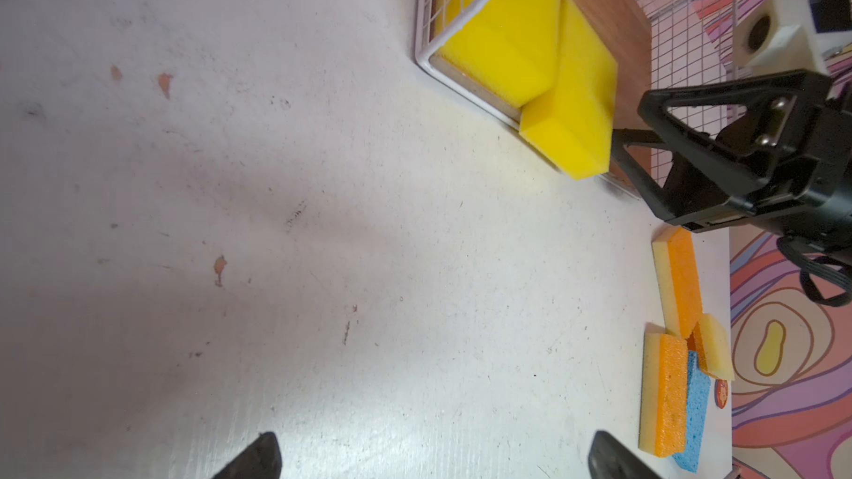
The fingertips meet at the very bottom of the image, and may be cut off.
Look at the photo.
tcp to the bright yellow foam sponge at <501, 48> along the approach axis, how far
About 0.136 meters.
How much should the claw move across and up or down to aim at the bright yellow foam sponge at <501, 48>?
0.038 meters to the right and 0.112 meters up.
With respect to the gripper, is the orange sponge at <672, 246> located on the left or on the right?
Right.
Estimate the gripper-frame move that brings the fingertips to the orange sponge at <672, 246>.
0.279 meters to the right, 0.048 meters down and 0.272 meters forward.
